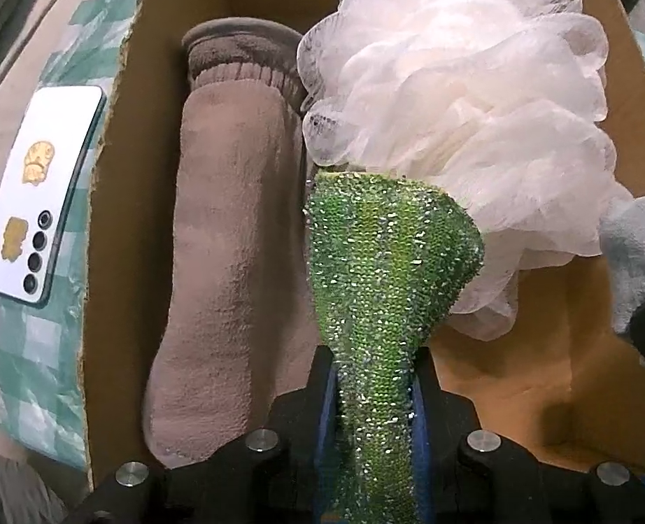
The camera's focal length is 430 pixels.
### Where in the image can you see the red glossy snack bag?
Red glossy snack bag not visible

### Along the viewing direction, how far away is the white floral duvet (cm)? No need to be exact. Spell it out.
Not found

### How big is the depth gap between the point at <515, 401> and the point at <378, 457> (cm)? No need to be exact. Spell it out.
Thirteen centimetres

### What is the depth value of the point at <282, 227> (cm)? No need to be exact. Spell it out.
Eighteen centimetres

